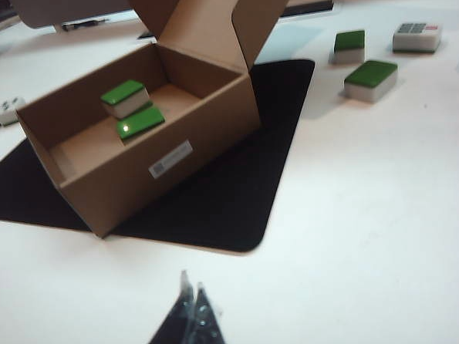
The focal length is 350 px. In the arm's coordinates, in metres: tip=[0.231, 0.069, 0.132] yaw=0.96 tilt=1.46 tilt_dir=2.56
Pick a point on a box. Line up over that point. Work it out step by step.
Box: pixel (210, 27)
Going straight down, the gripper lands: below the picture
Error right in the picture ≈ -0.025 m
Error up in the picture ≈ 0.350 m
Picture right, in the arm's axes = (cos(yaw), sin(yaw)) = (cos(0.96), sin(0.96)) = (0.574, 0.819)
Picture up, in the arm's axes = (-sin(yaw), cos(yaw)) = (-0.819, 0.574)
Move = error right · picture right + error up · picture up = -0.025 · (0.574, 0.819) + 0.350 · (-0.819, 0.574) = (-0.301, 0.180) m
Goal = tip + move = (0.231, 0.069) + (-0.301, 0.180) = (-0.070, 0.249) m
Distance to move = √((-0.301)² + 0.180²) = 0.351 m
Lined up already (within 0.02 m)? 0.351 ≥ 0.02, so no
